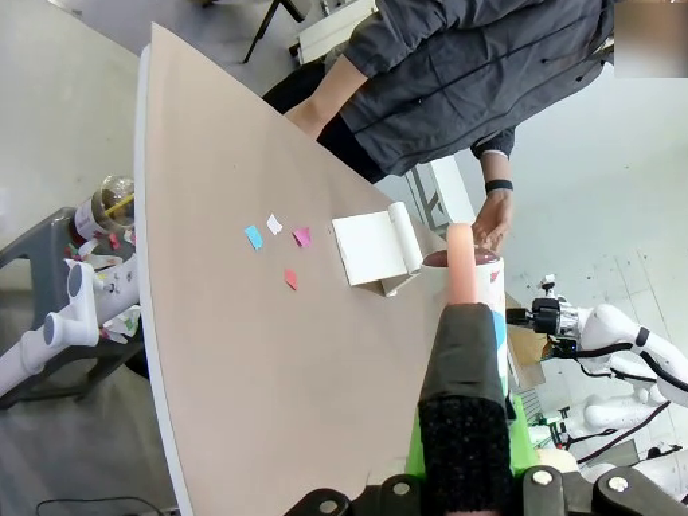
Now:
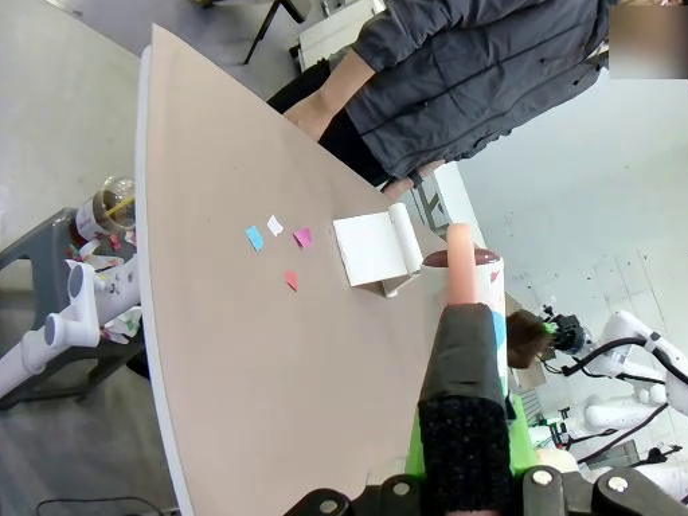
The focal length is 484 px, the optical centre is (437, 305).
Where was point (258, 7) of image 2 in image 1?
[258, 6]
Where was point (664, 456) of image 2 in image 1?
[663, 455]
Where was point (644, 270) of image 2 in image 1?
[644, 270]
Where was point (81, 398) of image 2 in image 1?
[80, 398]
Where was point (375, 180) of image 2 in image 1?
[374, 179]
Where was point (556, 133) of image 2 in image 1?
[556, 133]
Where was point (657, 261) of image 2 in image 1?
[657, 260]
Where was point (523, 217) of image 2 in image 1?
[523, 216]
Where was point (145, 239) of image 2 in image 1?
[144, 240]
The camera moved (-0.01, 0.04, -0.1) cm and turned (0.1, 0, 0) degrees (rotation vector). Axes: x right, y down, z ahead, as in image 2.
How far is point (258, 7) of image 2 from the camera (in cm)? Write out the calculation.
Same point in image 1: (258, 6)
Lens distortion: too large to triangulate
Depth ≈ 257.1 cm
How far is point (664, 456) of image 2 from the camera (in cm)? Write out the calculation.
Same point in image 1: (663, 455)
Lens distortion: too large to triangulate
Depth ≈ 250.0 cm
